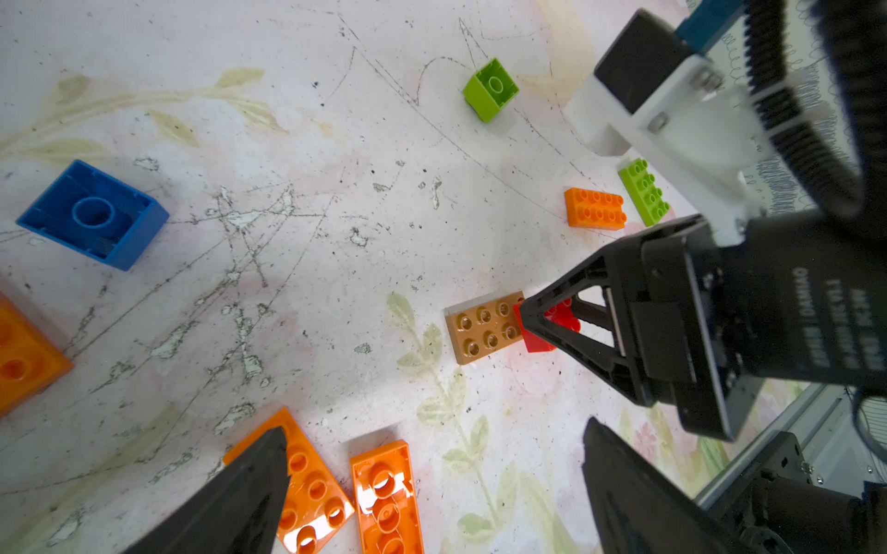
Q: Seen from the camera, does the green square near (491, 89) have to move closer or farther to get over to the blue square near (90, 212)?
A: closer
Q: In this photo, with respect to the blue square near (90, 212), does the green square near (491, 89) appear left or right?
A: right
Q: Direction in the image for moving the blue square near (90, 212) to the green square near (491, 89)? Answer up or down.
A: up
